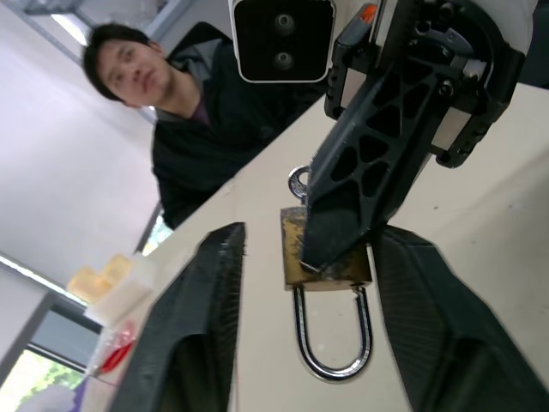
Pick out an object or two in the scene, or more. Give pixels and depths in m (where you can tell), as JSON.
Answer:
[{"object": "silver shackle", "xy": [330, 356]}, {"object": "small silvery ring", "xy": [297, 183]}, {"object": "dark jacket", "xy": [214, 130], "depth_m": 0.878}, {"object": "brass padlock", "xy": [295, 253], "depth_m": 0.094}]

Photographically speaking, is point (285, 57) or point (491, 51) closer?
point (491, 51)

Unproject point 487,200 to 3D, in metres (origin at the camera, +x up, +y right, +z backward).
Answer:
(0.005, 0.163, -0.256)

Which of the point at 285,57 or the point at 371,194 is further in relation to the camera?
the point at 285,57

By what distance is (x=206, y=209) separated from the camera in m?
0.812

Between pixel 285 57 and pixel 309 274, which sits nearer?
pixel 309 274

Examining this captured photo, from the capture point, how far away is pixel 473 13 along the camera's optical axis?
108 mm

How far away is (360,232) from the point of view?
3.48 inches

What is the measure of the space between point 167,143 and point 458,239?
79.3 centimetres

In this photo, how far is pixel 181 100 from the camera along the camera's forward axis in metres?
0.888

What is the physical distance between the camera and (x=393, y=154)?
3.72 inches

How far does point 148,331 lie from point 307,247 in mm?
43

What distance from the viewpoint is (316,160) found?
0.099 m

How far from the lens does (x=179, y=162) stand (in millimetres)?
884

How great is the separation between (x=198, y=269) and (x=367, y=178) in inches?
2.01

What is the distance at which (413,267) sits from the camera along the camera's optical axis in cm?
7.7

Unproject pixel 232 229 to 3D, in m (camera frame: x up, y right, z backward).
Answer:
(-0.007, -0.013, -0.107)

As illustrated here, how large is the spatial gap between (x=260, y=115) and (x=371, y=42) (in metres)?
0.779
